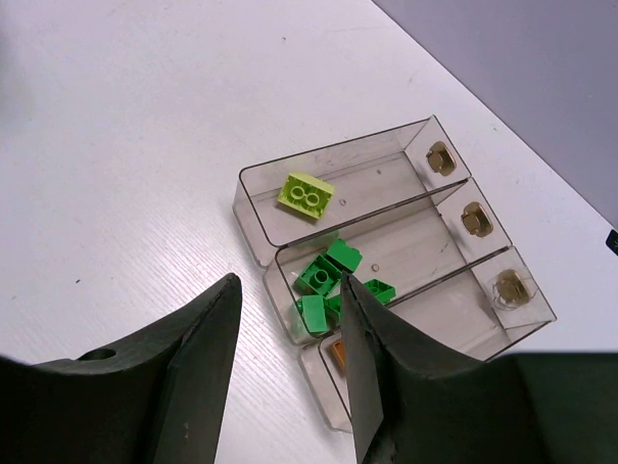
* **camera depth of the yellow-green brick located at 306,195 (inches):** 15.5
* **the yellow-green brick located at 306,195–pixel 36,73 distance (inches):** 11.5
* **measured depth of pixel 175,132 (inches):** 16.1
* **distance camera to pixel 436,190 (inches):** 15.6
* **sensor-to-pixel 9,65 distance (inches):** 15.2
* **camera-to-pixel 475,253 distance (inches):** 17.1
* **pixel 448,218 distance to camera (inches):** 17.8
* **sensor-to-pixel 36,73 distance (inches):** 15.4
